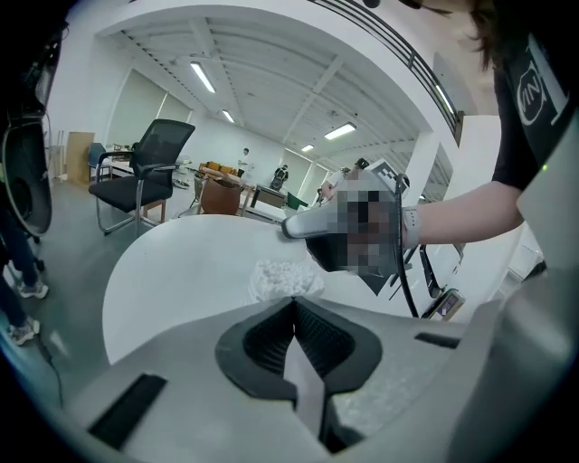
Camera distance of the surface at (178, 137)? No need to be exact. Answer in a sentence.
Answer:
The camera is 0.8 meters from the surface at (178, 137).
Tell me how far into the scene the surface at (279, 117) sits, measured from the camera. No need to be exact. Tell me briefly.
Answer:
Roughly 3.5 meters from the viewpoint.
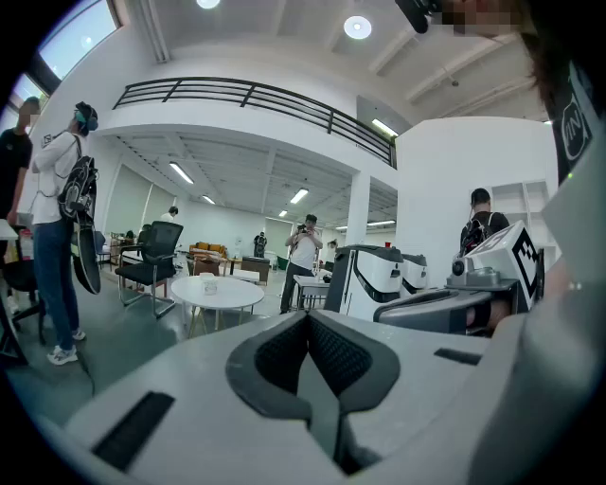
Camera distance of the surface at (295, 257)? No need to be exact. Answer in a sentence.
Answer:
The camera is 2.5 meters from the surface at (295, 257).
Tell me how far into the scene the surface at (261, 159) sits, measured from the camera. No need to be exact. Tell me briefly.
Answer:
Roughly 2.7 meters from the viewpoint.
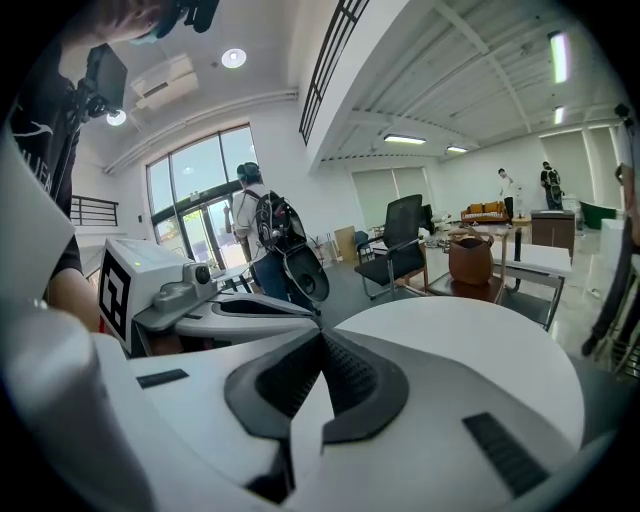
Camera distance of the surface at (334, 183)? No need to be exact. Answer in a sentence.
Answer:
The camera is 3.9 meters from the surface at (334, 183).
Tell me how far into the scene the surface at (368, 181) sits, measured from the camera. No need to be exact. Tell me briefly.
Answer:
Roughly 4.2 meters from the viewpoint.
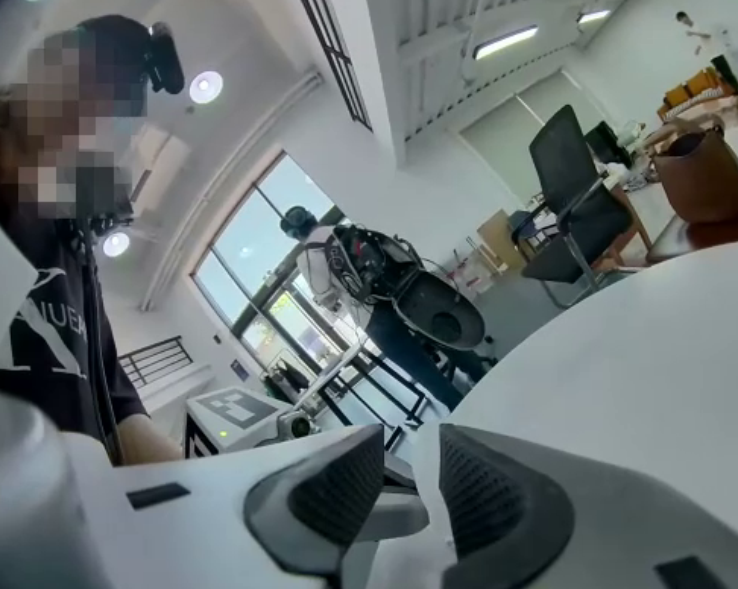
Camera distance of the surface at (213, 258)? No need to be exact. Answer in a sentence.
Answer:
The camera is 4.9 meters from the surface at (213, 258).
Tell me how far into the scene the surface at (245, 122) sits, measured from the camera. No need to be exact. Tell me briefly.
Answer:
Roughly 3.5 meters from the viewpoint.
